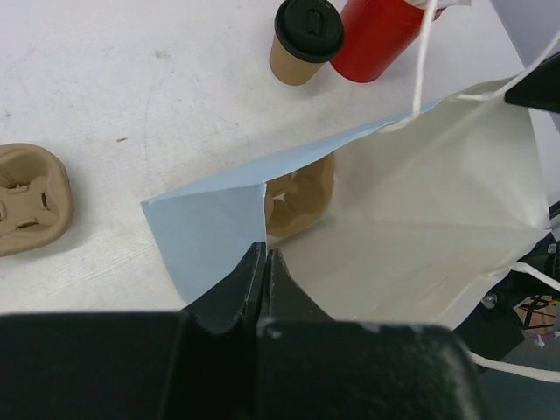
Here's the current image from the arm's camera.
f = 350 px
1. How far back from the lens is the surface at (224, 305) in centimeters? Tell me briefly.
8.3 cm from the camera.
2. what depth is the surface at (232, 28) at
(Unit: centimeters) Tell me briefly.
Looks like 48.8 cm.
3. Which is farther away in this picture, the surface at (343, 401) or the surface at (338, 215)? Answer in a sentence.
The farther one is the surface at (338, 215).
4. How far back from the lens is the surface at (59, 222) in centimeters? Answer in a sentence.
It's roughly 33.4 cm from the lens.
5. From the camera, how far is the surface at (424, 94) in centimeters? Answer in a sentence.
It's about 56.0 cm away.
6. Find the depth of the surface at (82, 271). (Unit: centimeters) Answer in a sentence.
I'd say 38.4 cm.
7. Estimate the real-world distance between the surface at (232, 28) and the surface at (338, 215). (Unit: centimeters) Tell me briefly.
~31.0 cm
